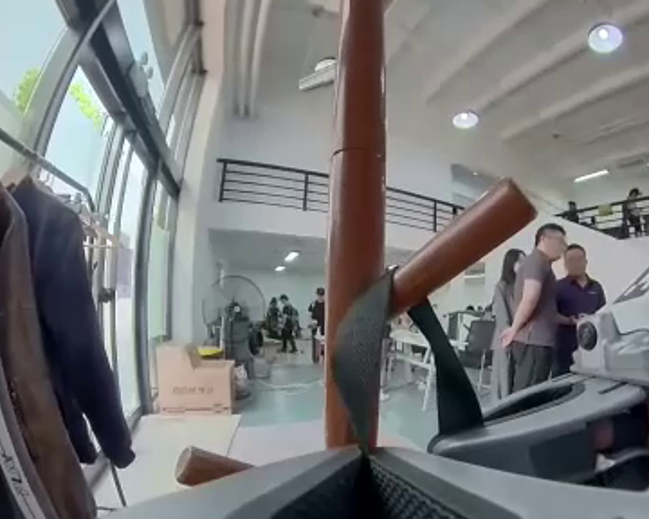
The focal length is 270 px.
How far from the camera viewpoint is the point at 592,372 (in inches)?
4.09

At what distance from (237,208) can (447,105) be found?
505.0 centimetres

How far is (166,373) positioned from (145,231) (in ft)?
4.484

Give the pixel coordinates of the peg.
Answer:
(471, 235)

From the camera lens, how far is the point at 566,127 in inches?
187.80

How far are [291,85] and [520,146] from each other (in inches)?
227.37

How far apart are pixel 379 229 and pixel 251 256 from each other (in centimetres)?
545.2

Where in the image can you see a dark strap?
(359,357)

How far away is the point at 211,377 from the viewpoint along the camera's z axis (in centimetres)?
237.6

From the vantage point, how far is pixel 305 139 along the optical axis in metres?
5.198

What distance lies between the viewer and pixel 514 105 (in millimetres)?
4953

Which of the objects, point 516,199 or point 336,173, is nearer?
point 516,199

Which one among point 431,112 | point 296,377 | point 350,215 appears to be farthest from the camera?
point 431,112

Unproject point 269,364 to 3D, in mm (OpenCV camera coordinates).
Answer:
(-896, 1630, 4039)

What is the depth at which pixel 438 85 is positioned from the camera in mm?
4947

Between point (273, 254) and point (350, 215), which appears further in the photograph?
point (273, 254)

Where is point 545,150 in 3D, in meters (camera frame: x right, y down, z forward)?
(5.586, -3.151, 5.775)

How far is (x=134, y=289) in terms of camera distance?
2.313m

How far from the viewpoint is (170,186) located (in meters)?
3.222
